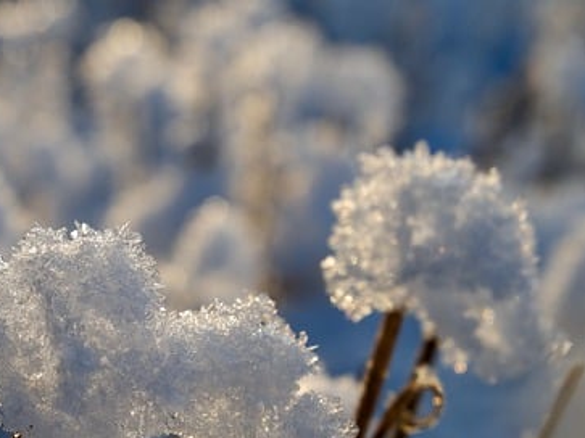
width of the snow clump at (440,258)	3.1 cm
